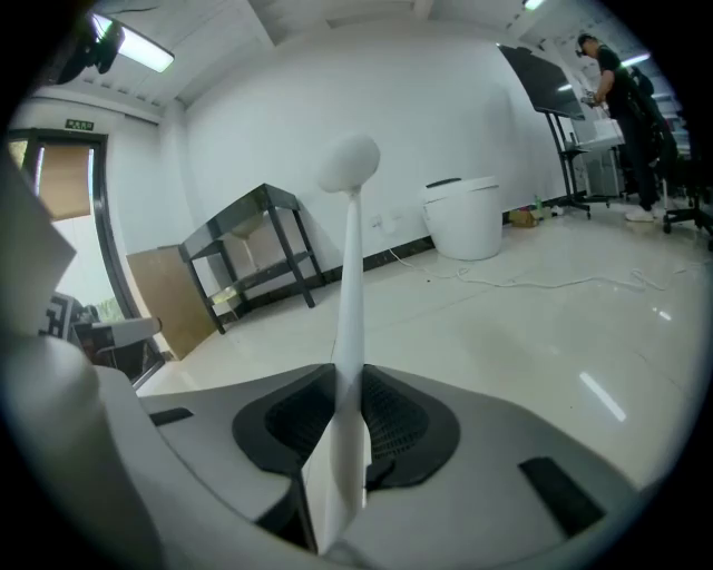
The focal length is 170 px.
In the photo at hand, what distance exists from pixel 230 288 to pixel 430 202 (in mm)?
1606

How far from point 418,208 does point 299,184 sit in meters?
1.10

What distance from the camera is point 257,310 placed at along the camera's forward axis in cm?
169.5

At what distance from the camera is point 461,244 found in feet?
3.08

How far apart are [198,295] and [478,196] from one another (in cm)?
253.4

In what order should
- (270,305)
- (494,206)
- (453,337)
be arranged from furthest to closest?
(270,305) > (494,206) > (453,337)

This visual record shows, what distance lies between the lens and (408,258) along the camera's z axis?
1459mm

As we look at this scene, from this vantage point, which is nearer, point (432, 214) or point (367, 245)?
point (432, 214)

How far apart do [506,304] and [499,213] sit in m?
0.60

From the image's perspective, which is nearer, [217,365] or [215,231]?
[217,365]

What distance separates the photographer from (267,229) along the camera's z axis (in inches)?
58.79

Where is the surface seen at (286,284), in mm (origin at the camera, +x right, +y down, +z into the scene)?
(-689, 45, 1679)

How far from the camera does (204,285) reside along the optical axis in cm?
149.0

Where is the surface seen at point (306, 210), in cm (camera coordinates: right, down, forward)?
(-42.2, -63.0, 144.0)

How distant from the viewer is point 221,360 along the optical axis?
0.84 m

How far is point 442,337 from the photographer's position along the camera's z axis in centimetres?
48.7

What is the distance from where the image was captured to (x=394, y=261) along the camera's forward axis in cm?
153.9

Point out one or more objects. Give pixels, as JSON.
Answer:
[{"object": "handle", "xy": [351, 333]}]
